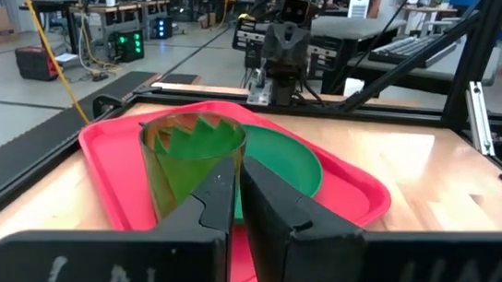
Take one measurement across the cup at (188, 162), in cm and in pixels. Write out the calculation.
True size ≈ 7.6 cm
Opposite edges: (147, 171), (243, 151)
Size in pixels = √((243 − 147)² + (171 − 151)²) = 98 px
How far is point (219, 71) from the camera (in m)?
4.01
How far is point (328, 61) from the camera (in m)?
0.51
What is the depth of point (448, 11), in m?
4.20
